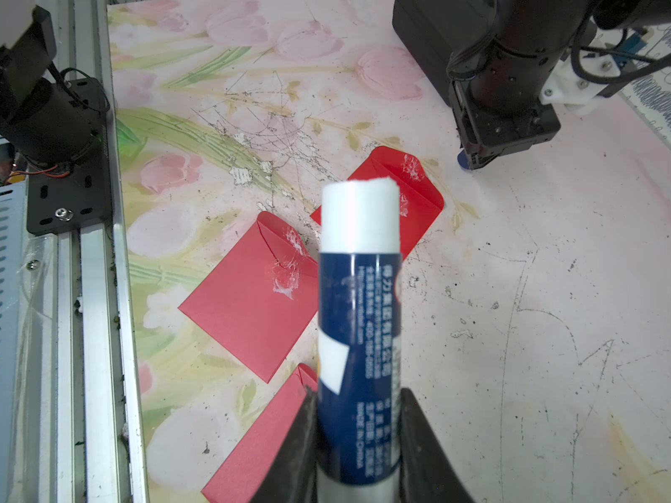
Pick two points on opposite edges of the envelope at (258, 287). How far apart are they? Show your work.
Real size ≈ 10.8 cm
Endpoints: (223, 258), (305, 327)
Size in the image = √((305 − 223)² + (327 − 258)²) = 107 px
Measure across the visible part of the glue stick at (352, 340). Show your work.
Real size ≈ 2.2 cm
Endpoints: (318, 340), (400, 340)
Size in the image = 400 − 318 = 82 px
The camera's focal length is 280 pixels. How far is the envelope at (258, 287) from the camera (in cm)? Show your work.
Depth = focal length × real size ÷ size in the image = 280 × 10.8 ÷ 107 = 28.3 cm
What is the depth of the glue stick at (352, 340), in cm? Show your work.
Depth = focal length × real size ÷ size in the image = 280 × 2.2 ÷ 82 = 7.5 cm
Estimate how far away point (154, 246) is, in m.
0.290
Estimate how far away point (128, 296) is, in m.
0.270
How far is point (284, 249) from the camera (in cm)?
29.7
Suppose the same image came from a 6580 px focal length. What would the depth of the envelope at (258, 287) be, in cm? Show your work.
Depth = focal length × real size ÷ size in the image = 6580 × 10.8 ÷ 107 = 664.1 cm
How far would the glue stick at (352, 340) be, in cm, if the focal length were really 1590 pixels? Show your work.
Depth = focal length × real size ÷ size in the image = 1590 × 2.2 ÷ 82 = 42.7 cm
